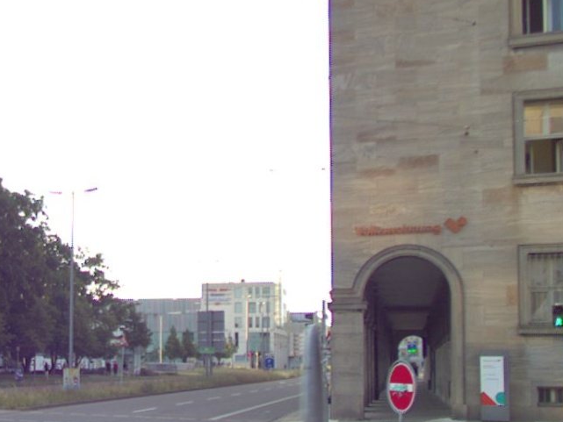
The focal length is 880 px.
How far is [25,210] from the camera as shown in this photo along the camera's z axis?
6998 centimetres

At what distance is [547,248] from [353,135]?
611 centimetres

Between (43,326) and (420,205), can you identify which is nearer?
(420,205)

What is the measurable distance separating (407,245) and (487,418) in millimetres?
5186

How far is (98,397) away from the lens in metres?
35.6

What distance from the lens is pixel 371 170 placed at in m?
27.7

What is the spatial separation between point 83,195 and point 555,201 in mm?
18253

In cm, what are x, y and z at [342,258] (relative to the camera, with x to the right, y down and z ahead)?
(166, 141, 2737)

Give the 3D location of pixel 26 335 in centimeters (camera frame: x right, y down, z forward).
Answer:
(-2023, 957, 6815)

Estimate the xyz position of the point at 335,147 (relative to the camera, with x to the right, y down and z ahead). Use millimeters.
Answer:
(1454, -1798, 27944)

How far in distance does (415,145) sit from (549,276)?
16.7 feet

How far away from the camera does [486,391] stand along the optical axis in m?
25.9

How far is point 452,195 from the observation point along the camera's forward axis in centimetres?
2725

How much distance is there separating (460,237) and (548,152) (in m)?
6.24

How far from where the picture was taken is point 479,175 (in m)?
27.2

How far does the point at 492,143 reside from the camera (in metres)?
27.4

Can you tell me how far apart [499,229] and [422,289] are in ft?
62.6

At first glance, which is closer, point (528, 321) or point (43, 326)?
point (528, 321)

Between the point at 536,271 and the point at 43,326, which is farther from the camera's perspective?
the point at 43,326

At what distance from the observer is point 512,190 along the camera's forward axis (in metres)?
27.1

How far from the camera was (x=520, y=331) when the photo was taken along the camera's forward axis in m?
26.4
